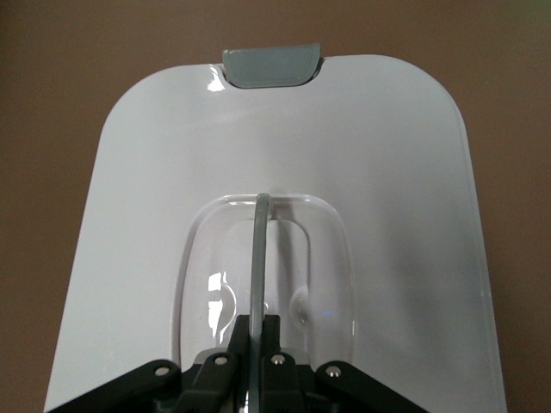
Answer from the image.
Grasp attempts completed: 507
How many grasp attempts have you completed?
I have completed 507 grasp attempts.

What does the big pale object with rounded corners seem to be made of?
Glossy plastic

depth of the spot at column 405, row 317
No need to be exact. Say it as you would aloud.
Eighteen centimetres.

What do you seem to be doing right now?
Gripping a thin grey bar

camera to the spot at column 127, row 377 longer than camera to the spot at column 296, row 87? (Y/N)
N.

what is distance of the spot at column 131, row 21 to the camera
No need to be exact. Say it as you would aloud.
Forty-nine centimetres.

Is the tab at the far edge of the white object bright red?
No, it's grey.

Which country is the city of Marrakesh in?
Marrakesh is in Morocco.

Tell me if the thin grey handle bar at column 259, row 259 is beyond 30 centimetres from the camera. (Y/N)
N.

